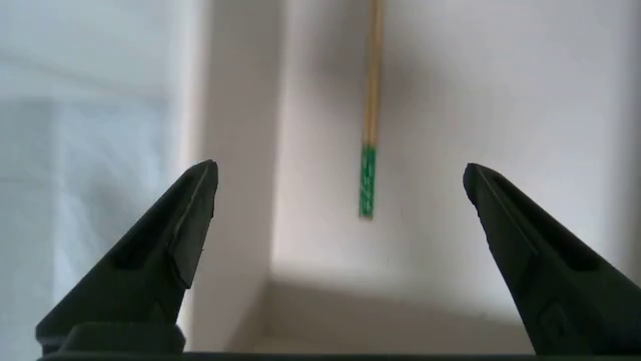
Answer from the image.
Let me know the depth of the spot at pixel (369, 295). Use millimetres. About 343 millimetres.
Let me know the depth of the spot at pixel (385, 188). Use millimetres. About 337 millimetres.
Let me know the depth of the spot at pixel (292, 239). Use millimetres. About 361 millimetres.
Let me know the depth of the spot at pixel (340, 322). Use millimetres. About 355 millimetres.
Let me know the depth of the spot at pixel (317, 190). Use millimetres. About 352 millimetres.
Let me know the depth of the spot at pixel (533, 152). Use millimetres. About 295 millimetres.
